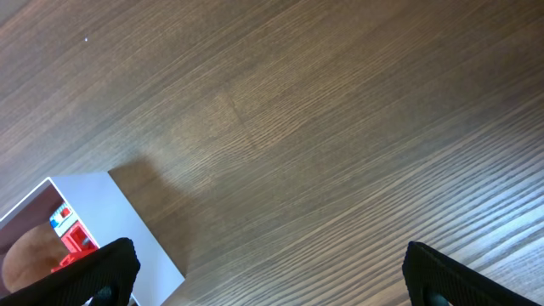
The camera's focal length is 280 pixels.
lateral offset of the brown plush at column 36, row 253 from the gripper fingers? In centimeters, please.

Left by 27.3 centimeters

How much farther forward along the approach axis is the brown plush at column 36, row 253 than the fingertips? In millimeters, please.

167 millimeters

